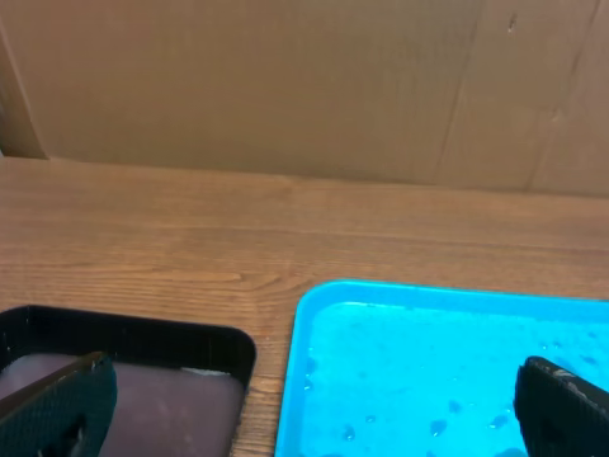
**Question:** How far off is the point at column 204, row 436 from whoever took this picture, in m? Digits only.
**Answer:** 0.254

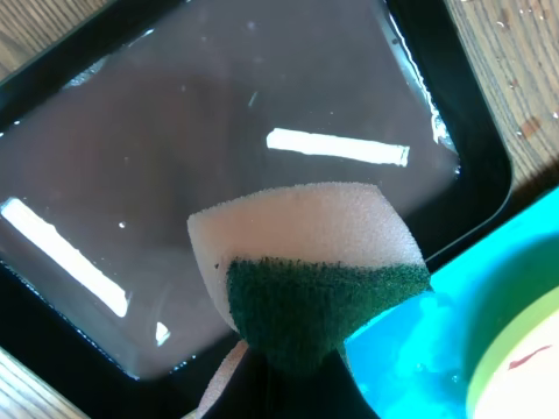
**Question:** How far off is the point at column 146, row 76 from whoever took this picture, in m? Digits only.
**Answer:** 0.196

